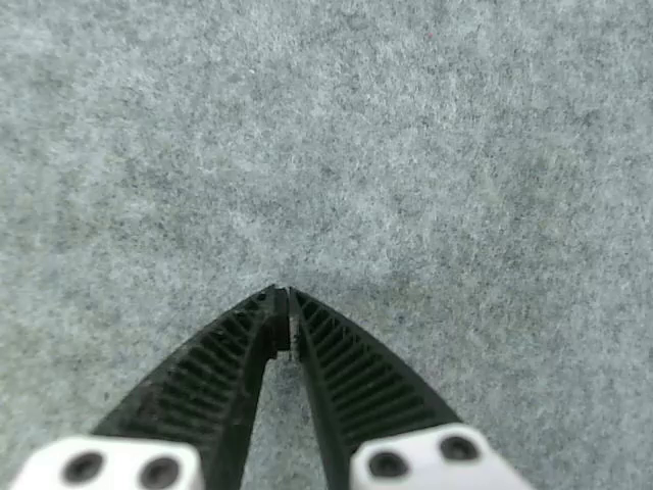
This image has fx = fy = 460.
distance camera the point at x=132, y=332
0.132 meters.
I'd like the distance from the camera to the point at x=348, y=197.
0.144 meters.
How far is the point at x=159, y=461 from me, looking through this camera?
0.073 meters.
The point at x=341, y=350 and the point at x=447, y=284: how much farther off is the second one?
0.040 meters.
The point at x=168, y=405 further away than the point at x=298, y=169?
No.
I want to know how far the point at x=159, y=461 is from the point at x=341, y=350.
0.047 meters.
